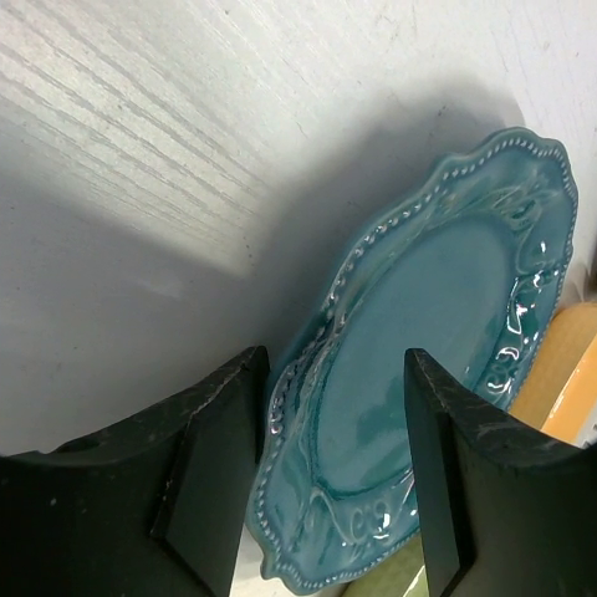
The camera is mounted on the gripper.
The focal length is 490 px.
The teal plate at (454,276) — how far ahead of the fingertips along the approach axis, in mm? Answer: Around 56 mm
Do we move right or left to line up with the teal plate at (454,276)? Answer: Right
